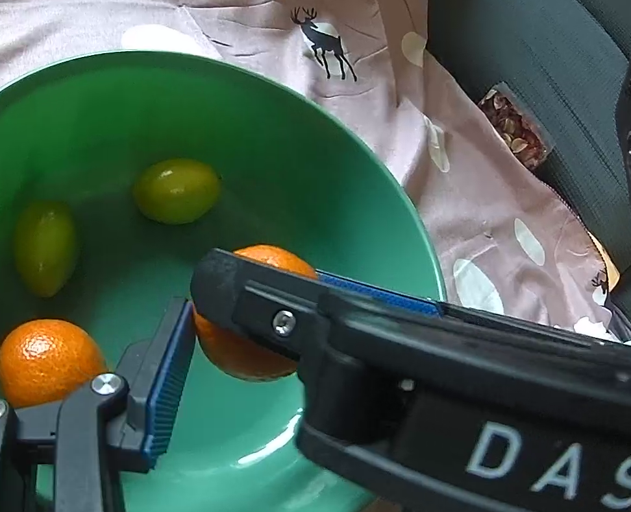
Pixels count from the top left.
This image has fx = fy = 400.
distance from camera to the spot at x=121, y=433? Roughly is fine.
0.07 m
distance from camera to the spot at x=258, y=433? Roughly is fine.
0.17 m
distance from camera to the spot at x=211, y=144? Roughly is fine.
0.20 m
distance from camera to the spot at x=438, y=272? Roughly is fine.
0.17 m
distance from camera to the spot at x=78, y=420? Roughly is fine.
0.06 m
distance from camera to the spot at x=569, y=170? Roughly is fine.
0.51 m
